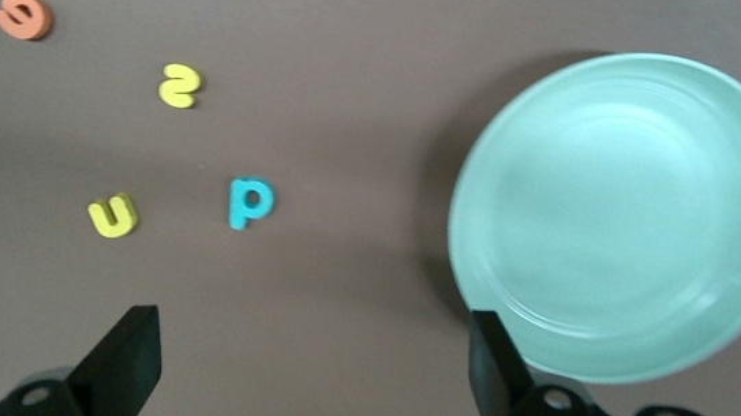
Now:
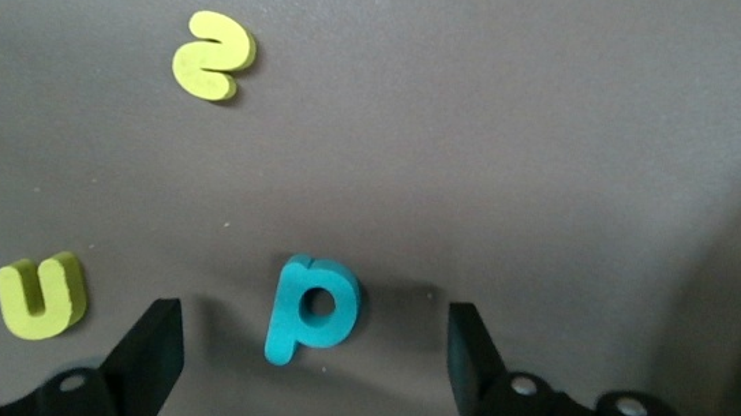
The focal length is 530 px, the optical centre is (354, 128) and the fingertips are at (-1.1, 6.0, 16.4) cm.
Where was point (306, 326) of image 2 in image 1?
[248, 209]
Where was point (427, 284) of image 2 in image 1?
[307, 181]
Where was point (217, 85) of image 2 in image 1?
[184, 100]
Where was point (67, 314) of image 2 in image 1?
[129, 222]
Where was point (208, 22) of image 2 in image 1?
[174, 69]
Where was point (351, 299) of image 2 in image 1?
[269, 193]
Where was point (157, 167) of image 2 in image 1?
[160, 143]
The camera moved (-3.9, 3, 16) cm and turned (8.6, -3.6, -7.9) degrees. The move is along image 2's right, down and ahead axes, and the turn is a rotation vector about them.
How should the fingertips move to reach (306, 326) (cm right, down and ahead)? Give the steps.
In image 1: (248, 209)
Lens distortion: too large to triangulate
Estimated depth ≈ 15.4 cm
Right of the camera = (x - centre x) · depth / focal length = (306 - 354) · 15.4 / 530 = -1.4 cm
Down from the camera = (y - centre y) · depth / focal length = (326 - 128) · 15.4 / 530 = 5.8 cm
From the fingertips = (right, down, depth) - fingertips = (-1.4, 5.8, 15.4) - (-1.1, 6.0, 16.4) = (-0.3, -0.2, -1.0) cm
Is that point where the fingertips would close? yes
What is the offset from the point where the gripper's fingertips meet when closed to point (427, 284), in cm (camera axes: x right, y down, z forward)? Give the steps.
In image 1: (307, 181)
Lens distortion: small
With the camera's turn undone = (307, 181) rotated by (-8.6, 3.6, 7.9) degrees = (327, 258)
Disparity in x = 327 - 427 = -100 px
Pixels from centre = 327 - 354 = -27 px
Depth = (focal length · move right - pixels from centre · move ahead) / disparity = (530 · (-3.9) - (-27) · 16) / (-100) = (-2067 - (-432)) / (-100) = -1635 / (-100) = 16.4 cm
Right of the camera = (x - centre x) · depth / focal length = (427 - 354) · 16.4 / 530 = 2.3 cm
Down from the camera = (y - centre y) · depth / focal length = (284 - 128) · 16.4 / 530 = 4.8 cm
From the fingertips = (right, down, depth) - fingertips = (2.3, 4.8, 16.4) - (-1.1, 6.0, 16.4) = (3.4, -1.2, 0.0) cm
Is that point where the fingertips would close? maybe
